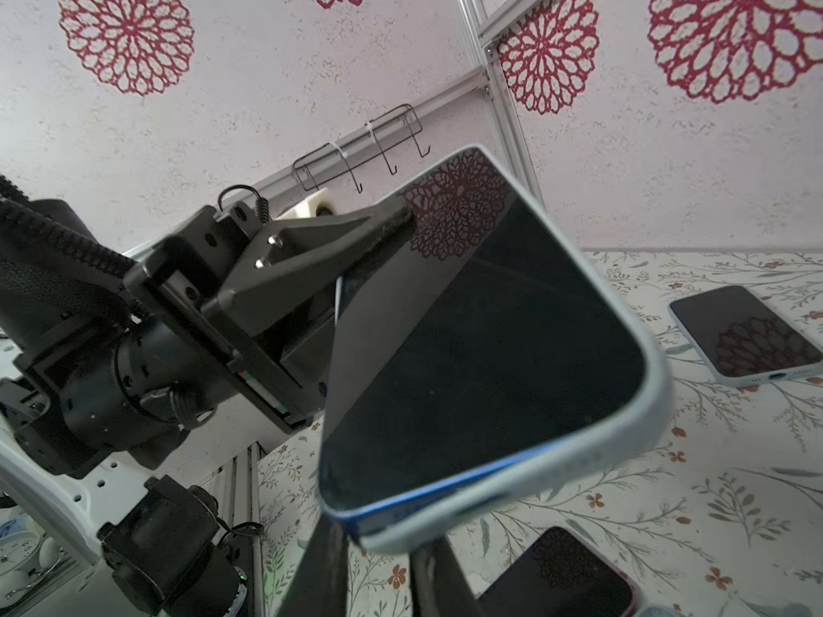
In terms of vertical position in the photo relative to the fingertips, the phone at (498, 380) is further up.
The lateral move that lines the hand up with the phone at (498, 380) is 24 mm right.
